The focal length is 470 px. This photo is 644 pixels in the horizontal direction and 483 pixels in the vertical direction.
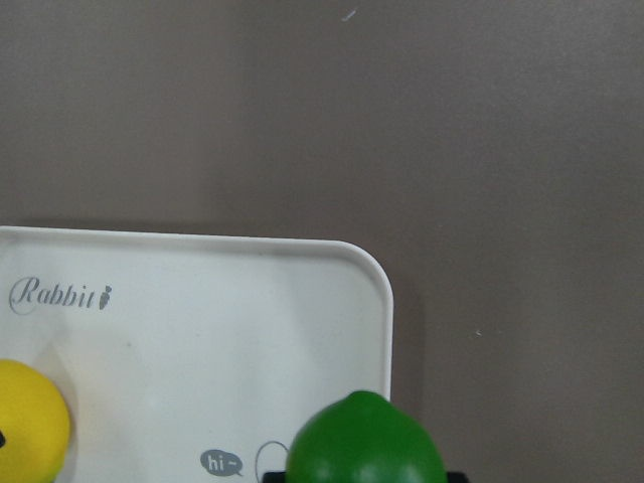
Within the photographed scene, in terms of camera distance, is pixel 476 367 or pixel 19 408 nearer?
pixel 476 367

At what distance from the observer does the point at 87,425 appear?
1.039 feet

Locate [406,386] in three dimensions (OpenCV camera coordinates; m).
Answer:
(0.047, 0.084, 0.265)

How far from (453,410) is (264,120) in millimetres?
204

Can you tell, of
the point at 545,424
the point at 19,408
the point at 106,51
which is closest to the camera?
the point at 545,424

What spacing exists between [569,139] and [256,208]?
18.1 cm

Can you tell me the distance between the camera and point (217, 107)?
30.0 centimetres

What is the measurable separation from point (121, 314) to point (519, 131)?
27.2 cm

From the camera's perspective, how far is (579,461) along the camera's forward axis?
9.53 inches

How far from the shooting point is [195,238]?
29.3cm

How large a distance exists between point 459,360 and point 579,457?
7.6 centimetres

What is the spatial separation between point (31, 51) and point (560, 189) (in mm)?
370

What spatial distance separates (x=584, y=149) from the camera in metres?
0.245

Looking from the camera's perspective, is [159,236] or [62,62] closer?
[159,236]

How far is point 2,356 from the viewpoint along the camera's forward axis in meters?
0.338

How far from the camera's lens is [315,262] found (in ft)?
0.914

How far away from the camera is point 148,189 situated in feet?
1.022

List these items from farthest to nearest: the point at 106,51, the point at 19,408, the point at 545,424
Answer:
the point at 106,51 → the point at 19,408 → the point at 545,424

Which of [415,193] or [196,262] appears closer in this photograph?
[415,193]

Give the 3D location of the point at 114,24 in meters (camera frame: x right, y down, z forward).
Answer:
(-0.145, -0.150, 0.322)

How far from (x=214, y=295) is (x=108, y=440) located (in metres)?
0.126

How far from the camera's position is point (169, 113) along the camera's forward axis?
30.9 centimetres

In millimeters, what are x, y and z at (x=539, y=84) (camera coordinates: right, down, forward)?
(117, -84, 251)
